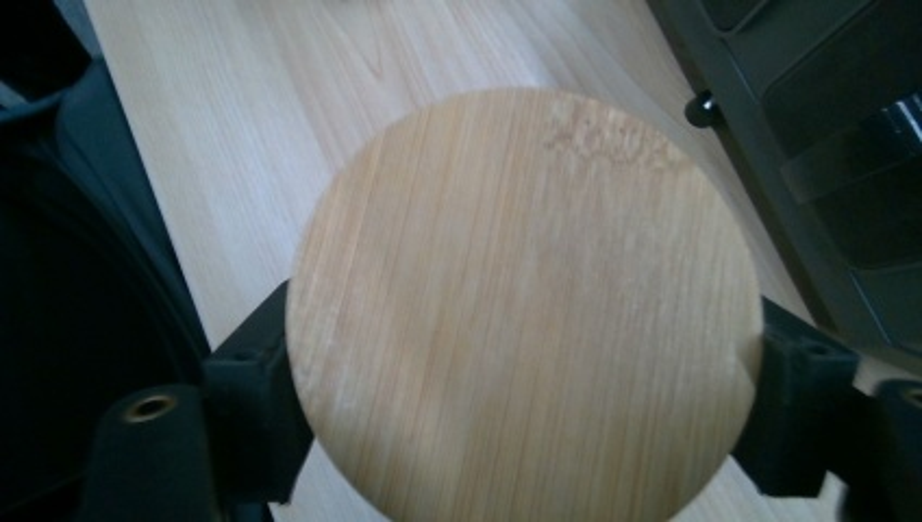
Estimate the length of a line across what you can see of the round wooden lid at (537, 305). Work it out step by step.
Physical size ≈ 6.5 cm
Edge pixels: (288, 305), (759, 305)
Size in the image = 759 - 288 = 471 px
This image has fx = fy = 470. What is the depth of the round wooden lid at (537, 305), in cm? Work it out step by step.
Depth = focal length · physical size / size in the image = 470 · 6.5 / 471 = 6.5 cm
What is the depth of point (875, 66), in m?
0.149
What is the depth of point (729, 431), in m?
0.062
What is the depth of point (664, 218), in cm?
6.6
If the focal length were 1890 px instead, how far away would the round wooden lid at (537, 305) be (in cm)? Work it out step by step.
Depth = focal length · physical size / size in the image = 1890 · 6.5 / 471 = 26.1 cm
